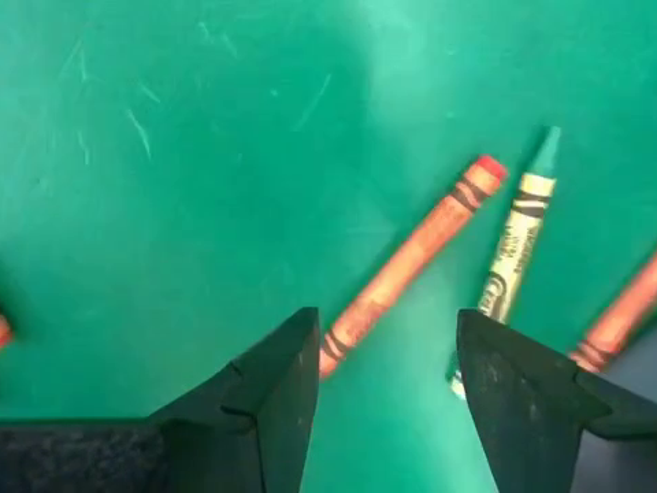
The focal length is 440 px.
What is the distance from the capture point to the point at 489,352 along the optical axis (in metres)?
0.084

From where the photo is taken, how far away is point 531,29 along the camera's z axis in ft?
0.362

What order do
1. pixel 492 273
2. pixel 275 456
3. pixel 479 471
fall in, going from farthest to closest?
pixel 479 471, pixel 492 273, pixel 275 456

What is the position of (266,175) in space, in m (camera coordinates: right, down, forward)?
(-0.017, -0.019, 0.122)

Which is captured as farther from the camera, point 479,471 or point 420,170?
point 479,471

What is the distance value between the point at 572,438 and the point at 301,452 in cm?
4.8

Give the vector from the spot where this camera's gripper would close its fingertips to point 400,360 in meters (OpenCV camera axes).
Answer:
(0.009, 0.019, 0.041)

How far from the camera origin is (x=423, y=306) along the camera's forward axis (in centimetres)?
14.1

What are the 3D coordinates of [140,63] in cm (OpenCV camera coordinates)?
(-4.6, -4.4, 11.0)

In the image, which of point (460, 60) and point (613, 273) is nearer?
point (460, 60)

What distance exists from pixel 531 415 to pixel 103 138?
116mm

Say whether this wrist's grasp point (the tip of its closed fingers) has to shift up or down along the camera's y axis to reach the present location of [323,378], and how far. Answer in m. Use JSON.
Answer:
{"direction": "down", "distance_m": 0.024}

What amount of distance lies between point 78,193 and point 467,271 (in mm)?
114

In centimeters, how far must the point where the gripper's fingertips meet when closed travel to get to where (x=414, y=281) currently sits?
3.2

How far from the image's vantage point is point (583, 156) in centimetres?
12.4

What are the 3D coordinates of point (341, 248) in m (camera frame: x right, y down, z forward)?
(0.004, 0.001, 0.132)

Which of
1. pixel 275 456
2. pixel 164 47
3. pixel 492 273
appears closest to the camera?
pixel 275 456

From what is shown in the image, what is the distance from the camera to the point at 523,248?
131 mm

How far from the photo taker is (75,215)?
124 millimetres

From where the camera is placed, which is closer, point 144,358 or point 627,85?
point 627,85

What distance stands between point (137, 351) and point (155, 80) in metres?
0.082

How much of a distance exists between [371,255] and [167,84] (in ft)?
0.234

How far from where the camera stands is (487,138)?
121 mm

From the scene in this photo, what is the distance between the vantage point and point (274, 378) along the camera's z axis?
6.9cm

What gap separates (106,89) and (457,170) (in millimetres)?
94

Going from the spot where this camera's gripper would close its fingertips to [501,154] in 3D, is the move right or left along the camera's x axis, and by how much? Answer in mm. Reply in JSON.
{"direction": "right", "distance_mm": 33}

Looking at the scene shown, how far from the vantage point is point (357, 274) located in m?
0.135
